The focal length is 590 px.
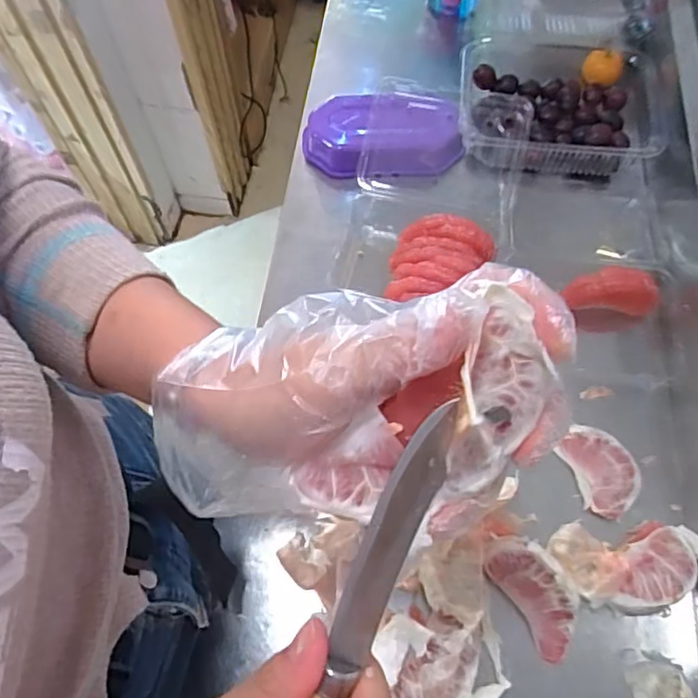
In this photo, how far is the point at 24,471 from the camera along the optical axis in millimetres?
201

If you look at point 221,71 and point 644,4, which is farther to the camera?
point 221,71

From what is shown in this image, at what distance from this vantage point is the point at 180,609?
375mm

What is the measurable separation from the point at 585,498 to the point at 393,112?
0.46 m

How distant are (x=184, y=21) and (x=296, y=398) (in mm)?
1186

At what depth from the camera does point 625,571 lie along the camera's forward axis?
0.48 meters

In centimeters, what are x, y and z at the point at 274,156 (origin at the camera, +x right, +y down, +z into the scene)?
(-21.9, -56.8, 173.1)

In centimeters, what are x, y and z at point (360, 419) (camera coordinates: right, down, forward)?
(0.4, 2.5, 20.7)

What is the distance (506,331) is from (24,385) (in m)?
0.17

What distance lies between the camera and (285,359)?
20.0cm

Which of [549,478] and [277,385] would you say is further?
[549,478]

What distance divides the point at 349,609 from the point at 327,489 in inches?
1.76

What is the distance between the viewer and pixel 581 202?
703mm

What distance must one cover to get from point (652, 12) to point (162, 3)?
84.7 centimetres

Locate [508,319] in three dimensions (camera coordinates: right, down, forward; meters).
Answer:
(0.053, -0.010, 0.196)

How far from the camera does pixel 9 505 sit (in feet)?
0.64

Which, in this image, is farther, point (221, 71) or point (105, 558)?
point (221, 71)

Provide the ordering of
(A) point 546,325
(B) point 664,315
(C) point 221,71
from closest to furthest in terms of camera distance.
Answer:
(A) point 546,325 → (B) point 664,315 → (C) point 221,71

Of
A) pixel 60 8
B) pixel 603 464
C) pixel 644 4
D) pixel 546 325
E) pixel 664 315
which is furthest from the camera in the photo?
pixel 60 8

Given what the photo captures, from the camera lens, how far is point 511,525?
0.52 metres

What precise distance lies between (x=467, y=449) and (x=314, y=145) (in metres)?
0.58

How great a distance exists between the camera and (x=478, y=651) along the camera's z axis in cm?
46.8

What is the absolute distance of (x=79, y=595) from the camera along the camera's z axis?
0.28 metres
